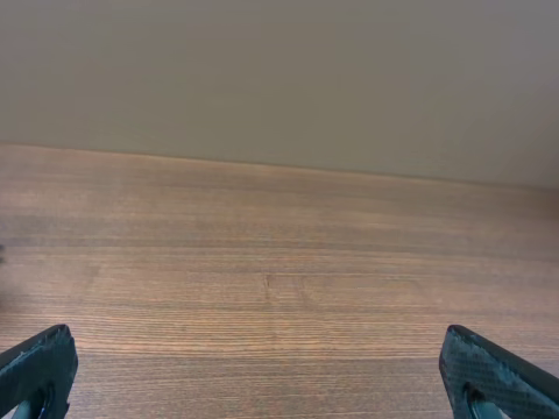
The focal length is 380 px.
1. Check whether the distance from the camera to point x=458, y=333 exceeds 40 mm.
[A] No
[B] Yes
[B] Yes
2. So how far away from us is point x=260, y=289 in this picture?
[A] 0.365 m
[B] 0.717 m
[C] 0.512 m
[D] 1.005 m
[A] 0.365 m
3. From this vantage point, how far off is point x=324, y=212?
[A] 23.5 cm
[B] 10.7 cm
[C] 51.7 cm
[C] 51.7 cm
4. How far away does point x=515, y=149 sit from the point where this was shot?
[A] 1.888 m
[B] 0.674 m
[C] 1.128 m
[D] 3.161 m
[B] 0.674 m
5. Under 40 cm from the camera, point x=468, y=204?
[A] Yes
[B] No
[B] No
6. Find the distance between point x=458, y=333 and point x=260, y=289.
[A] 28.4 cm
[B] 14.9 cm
[A] 28.4 cm
